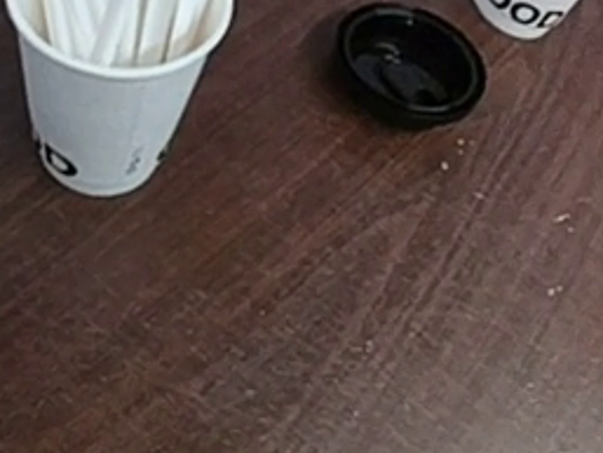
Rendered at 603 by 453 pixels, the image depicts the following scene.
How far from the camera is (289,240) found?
0.383 metres

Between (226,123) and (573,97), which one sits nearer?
(226,123)

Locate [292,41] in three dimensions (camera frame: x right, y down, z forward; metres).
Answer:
(-0.005, -0.106, 0.447)

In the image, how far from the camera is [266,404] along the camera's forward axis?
13.43 inches

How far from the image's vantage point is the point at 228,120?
40.7cm

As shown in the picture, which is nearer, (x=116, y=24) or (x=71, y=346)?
(x=116, y=24)

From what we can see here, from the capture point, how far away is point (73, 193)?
36.2 centimetres

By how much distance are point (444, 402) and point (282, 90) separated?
0.186 meters

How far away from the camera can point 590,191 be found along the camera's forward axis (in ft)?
1.489

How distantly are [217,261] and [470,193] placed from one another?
149 mm

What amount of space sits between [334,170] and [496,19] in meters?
0.176

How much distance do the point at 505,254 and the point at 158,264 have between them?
0.183 metres

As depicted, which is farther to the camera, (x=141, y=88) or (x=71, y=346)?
(x=71, y=346)

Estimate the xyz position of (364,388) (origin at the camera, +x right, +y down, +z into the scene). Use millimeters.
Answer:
(29, 74, 357)

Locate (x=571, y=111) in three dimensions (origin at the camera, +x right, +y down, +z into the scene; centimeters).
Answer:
(17.3, -6.9, 48.3)

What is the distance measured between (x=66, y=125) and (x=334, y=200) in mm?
148

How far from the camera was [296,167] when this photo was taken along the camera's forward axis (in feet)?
1.328

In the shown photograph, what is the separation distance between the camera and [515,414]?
37.2 centimetres

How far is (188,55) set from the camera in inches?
11.01

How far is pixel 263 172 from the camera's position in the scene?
1.307 ft

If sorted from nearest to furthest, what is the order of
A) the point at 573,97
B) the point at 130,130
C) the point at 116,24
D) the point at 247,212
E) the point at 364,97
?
the point at 116,24 < the point at 130,130 < the point at 247,212 < the point at 364,97 < the point at 573,97

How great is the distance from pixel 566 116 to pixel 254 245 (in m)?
0.230

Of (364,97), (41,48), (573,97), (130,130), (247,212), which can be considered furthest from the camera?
(573,97)
